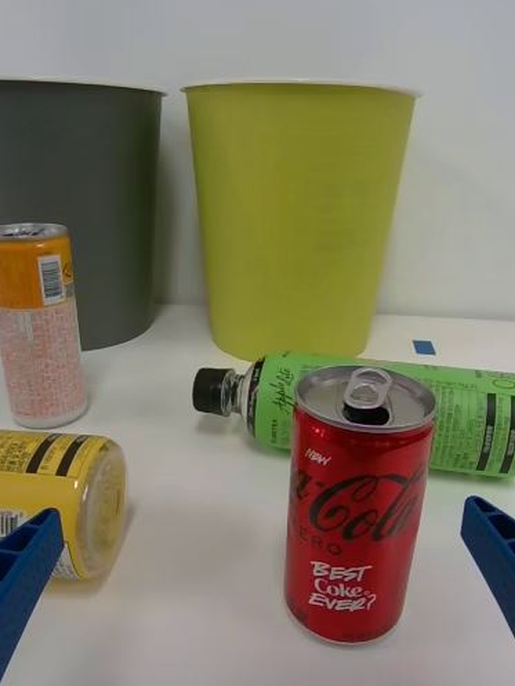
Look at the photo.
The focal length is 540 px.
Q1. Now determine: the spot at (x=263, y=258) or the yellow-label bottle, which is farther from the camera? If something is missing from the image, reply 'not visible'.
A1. the spot at (x=263, y=258)

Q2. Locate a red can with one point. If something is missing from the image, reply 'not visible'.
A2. (x=359, y=501)

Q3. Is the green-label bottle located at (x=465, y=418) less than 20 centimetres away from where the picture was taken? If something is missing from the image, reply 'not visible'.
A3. no

